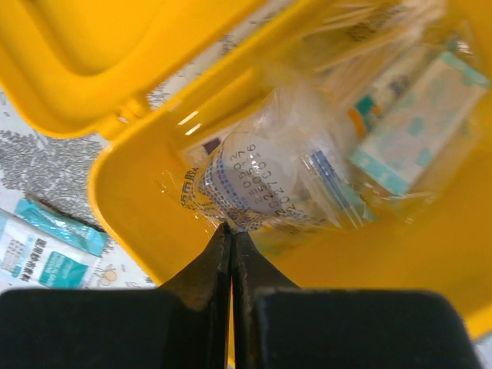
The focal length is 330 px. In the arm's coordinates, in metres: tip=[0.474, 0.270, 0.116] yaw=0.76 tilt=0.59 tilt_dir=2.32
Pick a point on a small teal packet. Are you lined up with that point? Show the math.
Small teal packet: at (71, 231)
Going straight down, the gripper lands at: (233, 171)
Offset right in the picture ≈ -0.131 m
Offset up in the picture ≈ -0.046 m
Picture right, in the arm's axes = (cos(yaw), sin(yaw)) = (cos(0.76), sin(0.76)) = (0.725, 0.689)
Picture up, in the arm's axes = (-sin(yaw), cos(yaw)) = (-0.689, 0.725)
Move = offset right × picture right + offset up × picture up = -0.131 × (0.725, 0.689) + (-0.046) × (-0.689, 0.725) = (-0.063, -0.124) m
New position = tip + move = (0.474, 0.270) + (-0.063, -0.124) = (0.411, 0.146) m
Distance to move = √((-0.063)² + (-0.124)²) = 0.139 m
Lined up (within 0.02 m)? 0.139 ≥ 0.02, so no
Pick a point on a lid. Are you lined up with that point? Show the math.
Lid: at (78, 38)
Going straight down, the gripper lands at: (233, 171)
Offset right in the picture ≈ -0.073 m
Offset up in the picture ≈ 0.084 m
Picture right, in the arm's axes = (cos(yaw), sin(yaw)) = (cos(0.76), sin(0.76)) = (0.725, 0.689)
Picture up, in the arm's axes = (-sin(yaw), cos(yaw)) = (-0.689, 0.725)
Move = offset right × picture right + offset up × picture up = -0.073 × (0.725, 0.689) + 0.084 × (-0.689, 0.725) = (-0.111, 0.011) m
New position = tip + move = (0.474, 0.270) + (-0.111, 0.011) = (0.363, 0.281) m
Distance to move = √((-0.111)² + 0.011²) = 0.112 m
Lined up (within 0.02 m)? 0.112 ≥ 0.02, so no
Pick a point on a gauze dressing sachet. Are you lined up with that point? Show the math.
Gauze dressing sachet: at (16, 251)
Going straight down, the gripper lands at: (233, 171)
Offset right in the picture ≈ -0.181 m
Offset up in the picture ≈ -0.065 m
Picture right, in the arm's axes = (cos(yaw), sin(yaw)) = (cos(0.76), sin(0.76)) = (0.725, 0.689)
Picture up, in the arm's axes = (-sin(yaw), cos(yaw)) = (-0.689, 0.725)
Move = offset right × picture right + offset up × picture up = -0.181 × (0.725, 0.689) + (-0.065) × (-0.689, 0.725) = (-0.086, -0.172) m
New position = tip + move = (0.474, 0.270) + (-0.086, -0.172) = (0.388, 0.098) m
Distance to move = √((-0.086)² + (-0.172)²) = 0.192 m
Lined up (within 0.02 m)? 0.192 ≥ 0.02, so no
